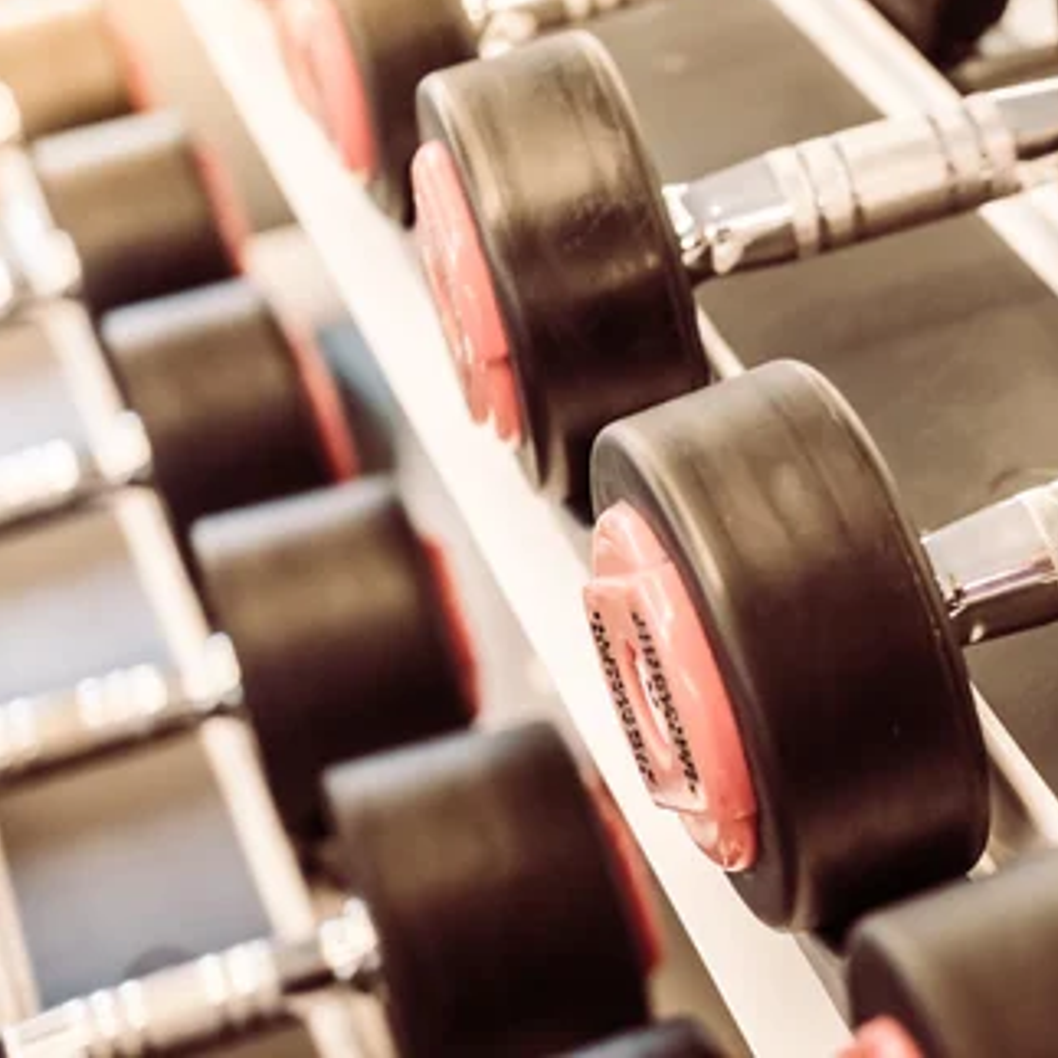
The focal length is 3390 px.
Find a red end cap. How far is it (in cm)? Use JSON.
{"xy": [669, 689], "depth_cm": 80.3}
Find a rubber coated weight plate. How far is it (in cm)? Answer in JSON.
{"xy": [810, 640], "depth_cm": 77.6}
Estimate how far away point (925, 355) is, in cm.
102.0
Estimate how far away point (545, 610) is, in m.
0.97
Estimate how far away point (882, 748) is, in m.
0.78
